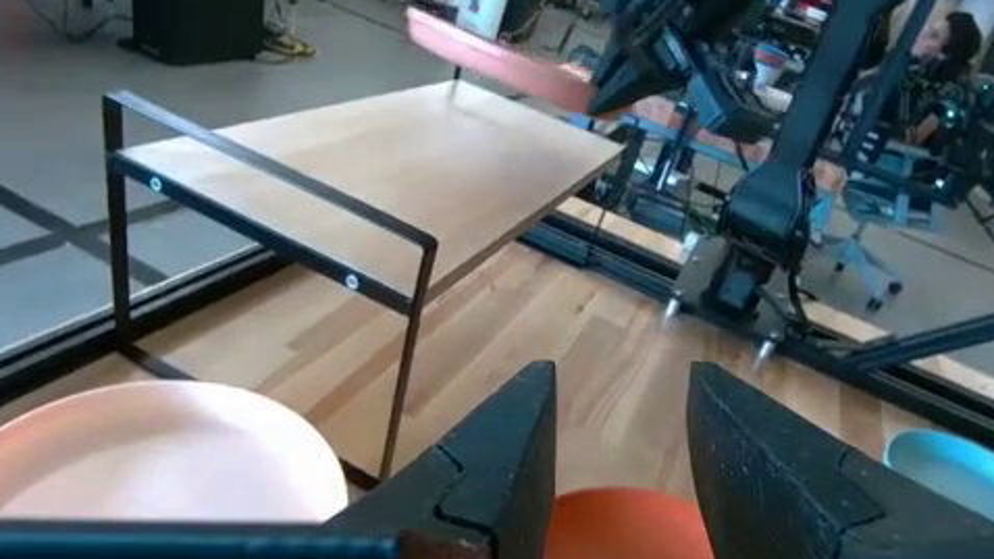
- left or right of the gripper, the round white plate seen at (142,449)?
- Left
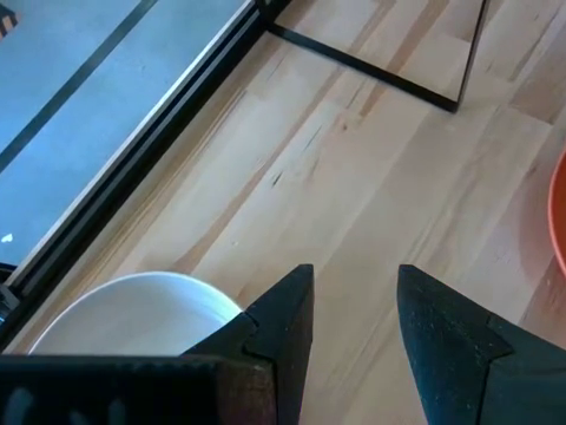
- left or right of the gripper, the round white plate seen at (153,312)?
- Left
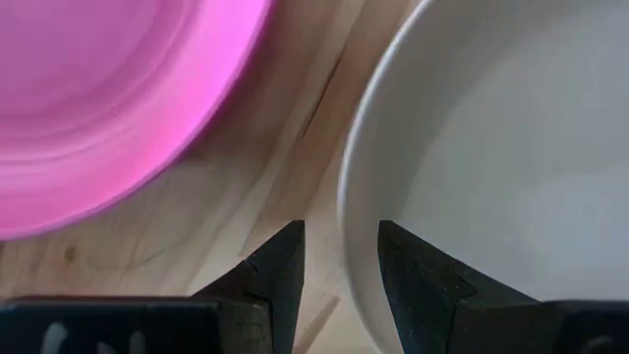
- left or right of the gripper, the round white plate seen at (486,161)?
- Right
